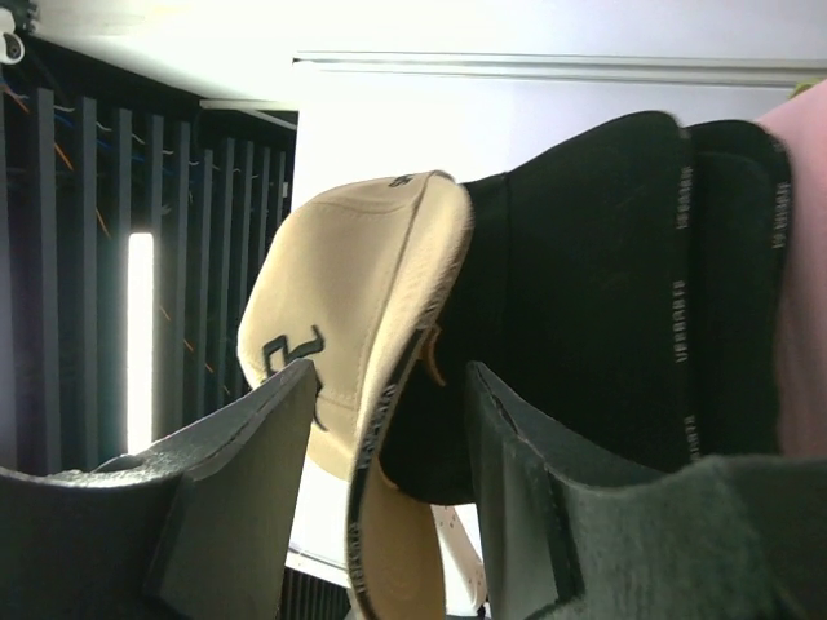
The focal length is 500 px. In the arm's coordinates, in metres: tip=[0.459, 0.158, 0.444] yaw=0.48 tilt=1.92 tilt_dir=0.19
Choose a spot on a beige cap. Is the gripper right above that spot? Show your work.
Beige cap: at (359, 270)
Going straight down, the gripper lands at: (681, 448)
Error right in the image ~ 0.052 m (as if seen from straight overhead; perspective puts the point's pixel left of the landing spot)
Error up in the image ~ 0.001 m
Image right, in the arm's axes = (cos(yaw), sin(yaw)) = (cos(0.48), sin(0.48)) = (0.887, 0.462)
Image up, in the arm's axes = (-sin(yaw), cos(yaw)) = (-0.462, 0.887)
Move = error right * image right + error up * image up = 0.052 * (0.887, 0.462) + 0.001 * (-0.462, 0.887) = (0.046, 0.025) m
Goal = tip + move = (0.459, 0.158) + (0.046, 0.025) = (0.505, 0.183) m
Distance to move = sqrt(0.046**2 + 0.025**2) = 0.052 m
Lined up (within 0.02 m)? 0.052 >= 0.02, so no
